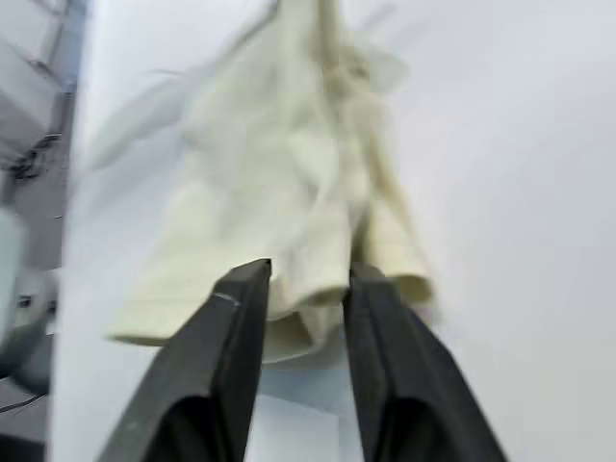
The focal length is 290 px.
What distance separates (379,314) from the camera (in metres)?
0.066

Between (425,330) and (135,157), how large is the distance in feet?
1.009

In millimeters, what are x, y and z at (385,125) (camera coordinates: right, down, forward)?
(46, -72, 174)

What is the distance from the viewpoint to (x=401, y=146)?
163 mm

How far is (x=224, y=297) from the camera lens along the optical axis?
7.0 centimetres

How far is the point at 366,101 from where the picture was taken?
0.183 m

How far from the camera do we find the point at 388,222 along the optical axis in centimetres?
13.0

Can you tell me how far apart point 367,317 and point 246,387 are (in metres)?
0.032

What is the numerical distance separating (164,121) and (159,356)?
28.8 cm

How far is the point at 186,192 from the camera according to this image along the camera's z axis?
225 millimetres

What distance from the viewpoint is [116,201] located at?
10.37 inches

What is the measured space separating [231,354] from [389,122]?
16.2 centimetres

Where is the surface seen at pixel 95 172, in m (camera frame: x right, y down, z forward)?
(-0.219, -0.076, 0.301)

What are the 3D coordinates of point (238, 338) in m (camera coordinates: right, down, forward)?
(-0.015, 0.019, 0.062)

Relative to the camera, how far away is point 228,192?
0.203 metres

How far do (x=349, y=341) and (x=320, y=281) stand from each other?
0.017 metres

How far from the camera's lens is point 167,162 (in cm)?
25.4
